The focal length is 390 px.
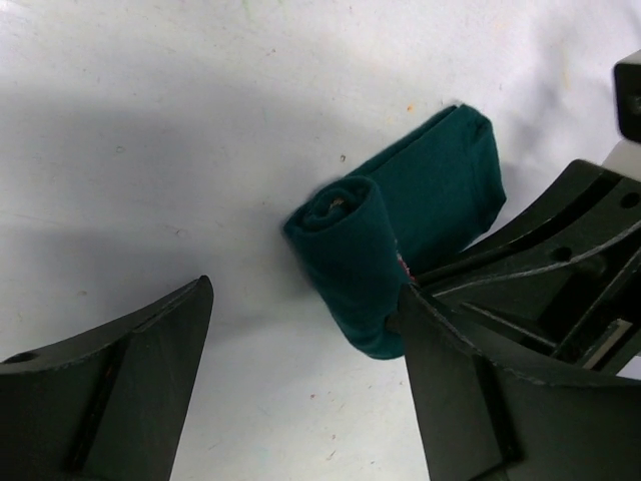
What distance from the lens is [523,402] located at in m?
0.058

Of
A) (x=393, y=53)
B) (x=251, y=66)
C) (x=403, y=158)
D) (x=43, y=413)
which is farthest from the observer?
(x=403, y=158)

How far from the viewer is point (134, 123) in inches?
4.79

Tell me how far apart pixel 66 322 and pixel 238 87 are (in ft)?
0.322

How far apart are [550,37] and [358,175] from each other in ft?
0.545

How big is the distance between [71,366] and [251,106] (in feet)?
0.340

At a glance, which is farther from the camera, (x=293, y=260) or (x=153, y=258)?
(x=293, y=260)

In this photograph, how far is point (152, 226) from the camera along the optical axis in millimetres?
135

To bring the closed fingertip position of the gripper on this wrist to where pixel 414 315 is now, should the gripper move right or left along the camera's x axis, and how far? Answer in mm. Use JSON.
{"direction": "right", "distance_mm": 37}

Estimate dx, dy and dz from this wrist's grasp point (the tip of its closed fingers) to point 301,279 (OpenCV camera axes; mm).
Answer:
(-2, -1, 31)

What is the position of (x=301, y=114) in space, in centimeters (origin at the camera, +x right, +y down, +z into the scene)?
(-0.7, -5.0, 15.4)

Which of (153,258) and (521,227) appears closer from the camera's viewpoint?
(153,258)

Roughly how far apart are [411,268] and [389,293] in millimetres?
52

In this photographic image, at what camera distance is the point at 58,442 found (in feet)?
0.216

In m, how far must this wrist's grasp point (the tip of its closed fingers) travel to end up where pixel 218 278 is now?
0.035

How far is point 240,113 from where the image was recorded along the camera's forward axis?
140mm

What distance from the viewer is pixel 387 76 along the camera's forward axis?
17.1cm

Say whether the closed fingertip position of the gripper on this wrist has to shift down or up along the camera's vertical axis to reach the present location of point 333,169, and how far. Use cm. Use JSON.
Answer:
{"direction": "up", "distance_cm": 5.0}

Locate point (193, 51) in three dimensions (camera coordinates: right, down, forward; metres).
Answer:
(-0.040, -0.061, 0.124)

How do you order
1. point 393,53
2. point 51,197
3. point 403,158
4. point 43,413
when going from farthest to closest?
1. point 403,158
2. point 393,53
3. point 51,197
4. point 43,413

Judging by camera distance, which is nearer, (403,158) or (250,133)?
(250,133)

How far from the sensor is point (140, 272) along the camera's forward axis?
0.138 m

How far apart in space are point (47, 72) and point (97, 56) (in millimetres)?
14

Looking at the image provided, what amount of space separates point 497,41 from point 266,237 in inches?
6.31

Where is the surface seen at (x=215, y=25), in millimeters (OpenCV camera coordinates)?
(-33, -70, 126)

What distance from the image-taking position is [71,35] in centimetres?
10.6

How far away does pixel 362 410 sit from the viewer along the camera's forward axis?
242 mm
